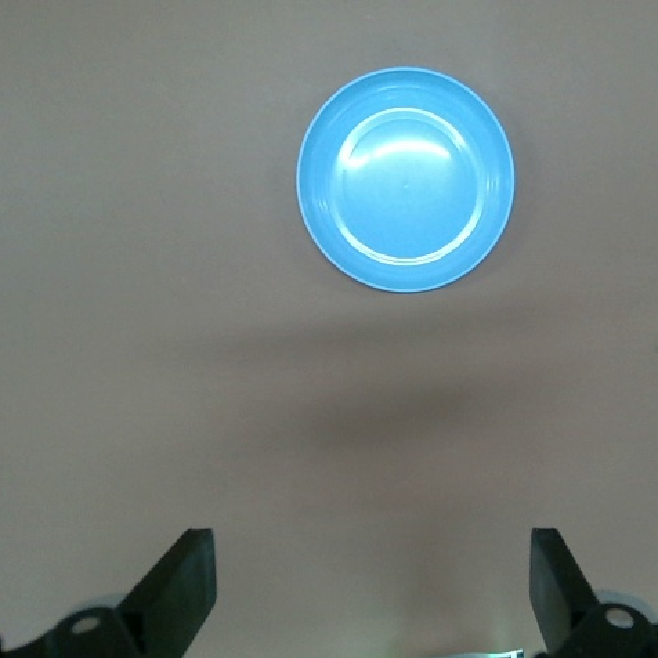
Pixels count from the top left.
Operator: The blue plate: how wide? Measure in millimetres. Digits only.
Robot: 196
